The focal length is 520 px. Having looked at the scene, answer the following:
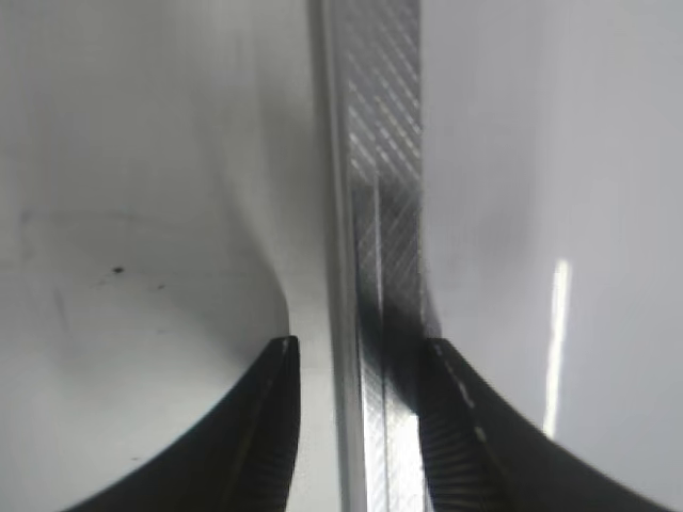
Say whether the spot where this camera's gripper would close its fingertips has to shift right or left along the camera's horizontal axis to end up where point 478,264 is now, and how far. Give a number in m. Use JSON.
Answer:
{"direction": "right", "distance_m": 0.034}

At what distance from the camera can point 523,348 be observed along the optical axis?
0.15 metres

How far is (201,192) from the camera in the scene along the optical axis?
123 millimetres

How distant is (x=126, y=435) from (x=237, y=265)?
0.05 m

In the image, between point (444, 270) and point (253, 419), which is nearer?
point (253, 419)

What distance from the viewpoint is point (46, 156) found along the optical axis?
4.50 inches

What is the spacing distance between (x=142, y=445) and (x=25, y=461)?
28mm

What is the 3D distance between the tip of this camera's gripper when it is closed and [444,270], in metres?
0.04

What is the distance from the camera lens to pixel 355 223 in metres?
0.12

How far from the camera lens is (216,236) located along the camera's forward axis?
12.6 cm

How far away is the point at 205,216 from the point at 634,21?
0.12 meters

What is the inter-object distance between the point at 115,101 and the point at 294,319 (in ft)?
0.22

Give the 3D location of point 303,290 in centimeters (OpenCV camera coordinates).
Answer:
(-1.0, 1.3, 13.5)

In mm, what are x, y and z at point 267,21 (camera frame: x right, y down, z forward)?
(-16, -48, 116)

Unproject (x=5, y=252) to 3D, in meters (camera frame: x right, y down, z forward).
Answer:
(-0.074, 0.003, 0.116)

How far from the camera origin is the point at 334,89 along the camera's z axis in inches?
4.61

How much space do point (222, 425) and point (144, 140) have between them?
0.07m

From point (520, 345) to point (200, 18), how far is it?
0.388 feet

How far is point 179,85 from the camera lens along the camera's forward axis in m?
0.12

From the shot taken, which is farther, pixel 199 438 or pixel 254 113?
pixel 254 113

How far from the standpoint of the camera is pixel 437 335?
14.3 cm

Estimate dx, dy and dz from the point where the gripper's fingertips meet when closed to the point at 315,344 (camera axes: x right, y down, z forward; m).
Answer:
(-0.010, -0.007, 0.020)

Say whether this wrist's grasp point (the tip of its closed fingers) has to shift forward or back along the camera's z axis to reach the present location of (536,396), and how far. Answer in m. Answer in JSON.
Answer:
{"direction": "forward", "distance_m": 0.037}

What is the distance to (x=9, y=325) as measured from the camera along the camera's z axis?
12.0 cm

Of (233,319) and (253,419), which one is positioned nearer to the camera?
(253,419)
